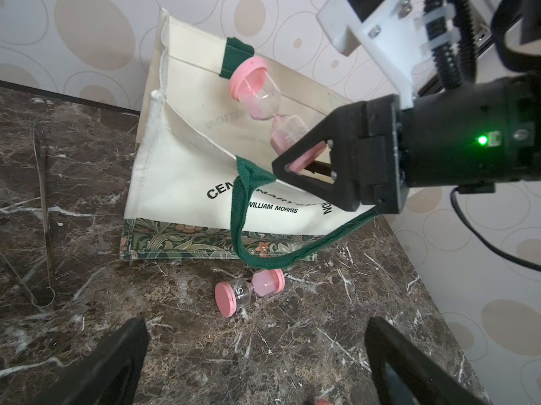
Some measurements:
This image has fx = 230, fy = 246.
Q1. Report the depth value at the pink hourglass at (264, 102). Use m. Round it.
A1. About 0.23 m

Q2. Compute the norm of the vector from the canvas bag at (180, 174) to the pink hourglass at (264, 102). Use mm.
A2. About 110 mm

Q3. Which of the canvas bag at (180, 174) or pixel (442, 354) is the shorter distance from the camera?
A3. The canvas bag at (180, 174)

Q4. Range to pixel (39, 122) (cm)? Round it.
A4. About 31 cm

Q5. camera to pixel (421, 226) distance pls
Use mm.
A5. About 687 mm

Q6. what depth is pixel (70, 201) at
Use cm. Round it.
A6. About 28 cm

